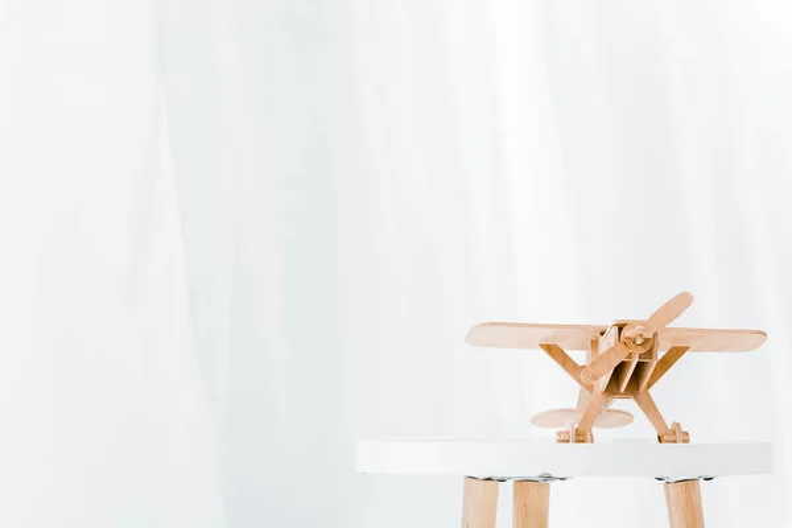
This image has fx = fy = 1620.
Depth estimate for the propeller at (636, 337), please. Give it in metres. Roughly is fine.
1.22 metres
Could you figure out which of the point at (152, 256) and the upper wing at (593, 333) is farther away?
the point at (152, 256)
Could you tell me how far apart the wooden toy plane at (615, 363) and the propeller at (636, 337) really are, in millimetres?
26 millimetres
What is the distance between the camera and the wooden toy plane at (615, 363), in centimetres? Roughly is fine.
122 centimetres
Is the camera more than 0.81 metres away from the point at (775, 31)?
yes
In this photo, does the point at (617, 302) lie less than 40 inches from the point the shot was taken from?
no
